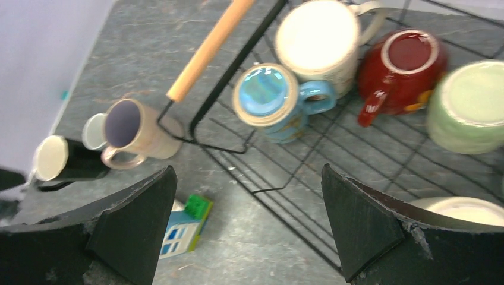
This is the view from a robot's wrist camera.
[request] A vertical partition drawn in the image halfway between the dark red mug seen at x=405, y=62 and the cream mug seen at x=319, y=38 splits the picture in two. Which part holds the dark red mug seen at x=405, y=62: left or right?
[reply] right
[request] Scanning the photo from the right edge inward, does the dark red mug seen at x=405, y=62 show up later than the black mug seen at x=67, y=163?
[reply] no
[request] From the camera's view, does the pale green mug seen at x=466, y=104 add to the count of things on the gripper's right side?
[reply] yes
[request] Scanning the image left to right, which of the pale green mug seen at x=466, y=104 or the cream mug seen at x=319, y=38 would the arm reach last?
[reply] the pale green mug
[request] Which side of the photo is the dish rack seen at x=386, y=154 not on, left or right?
[reply] left
